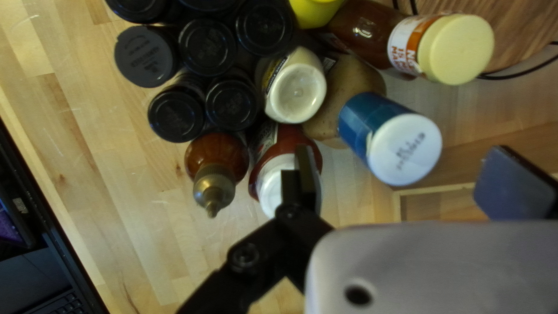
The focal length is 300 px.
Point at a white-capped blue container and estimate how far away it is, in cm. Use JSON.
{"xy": [392, 136], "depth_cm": 16.1}
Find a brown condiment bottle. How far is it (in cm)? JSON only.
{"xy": [216, 157], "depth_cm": 24.3}
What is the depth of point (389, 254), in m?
0.08
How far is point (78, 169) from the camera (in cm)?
36.1
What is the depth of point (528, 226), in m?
0.09
